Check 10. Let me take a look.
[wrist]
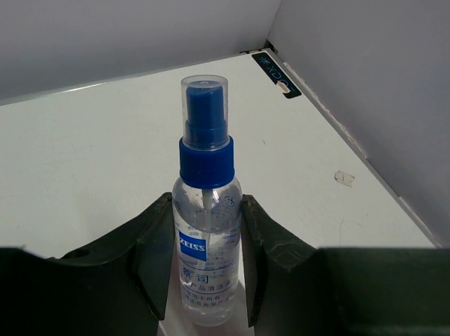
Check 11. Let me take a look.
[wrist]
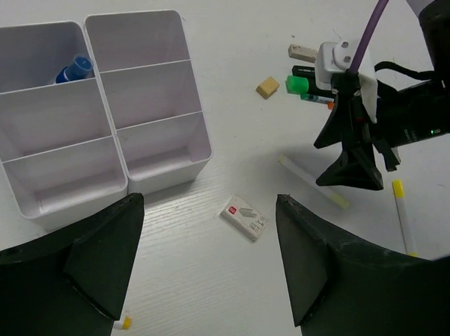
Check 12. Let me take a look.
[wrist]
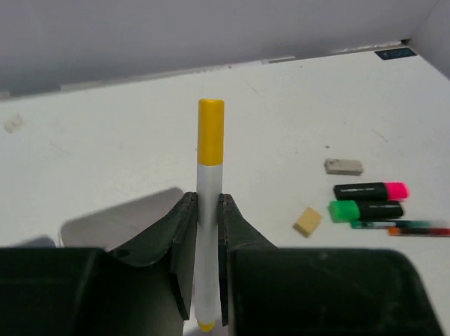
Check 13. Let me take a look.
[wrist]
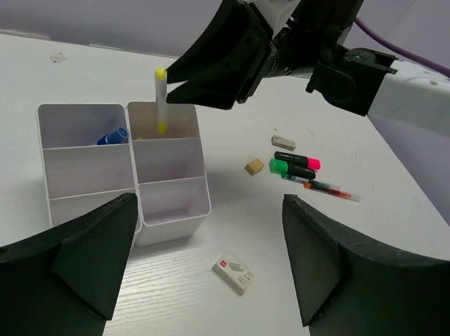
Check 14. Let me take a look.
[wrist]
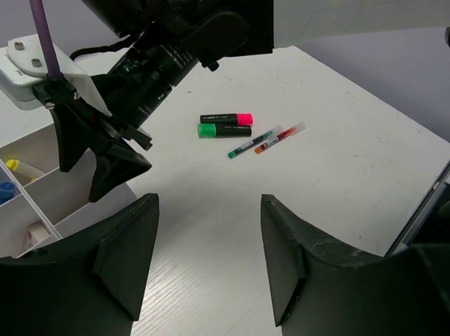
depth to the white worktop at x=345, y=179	21.9 inches
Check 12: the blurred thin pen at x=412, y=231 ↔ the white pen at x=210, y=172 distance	14.7 inches
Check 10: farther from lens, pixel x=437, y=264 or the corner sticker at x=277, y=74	the corner sticker at x=277, y=74
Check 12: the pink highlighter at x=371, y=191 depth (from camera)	16.2 inches
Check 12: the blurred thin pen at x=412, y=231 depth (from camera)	15.5 inches
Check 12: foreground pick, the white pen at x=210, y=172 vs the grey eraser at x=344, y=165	the white pen
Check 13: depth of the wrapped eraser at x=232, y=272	16.4 inches
